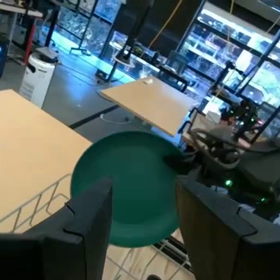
### How far must I push the gripper forward so the fingertips line up with the held plate located at column 127, row 197? Measure in meters. No need to be exact. Use a full sentence.
Measured along the approach axis, the fingertips are short of the held plate located at column 127, row 197 by 0.37 meters.

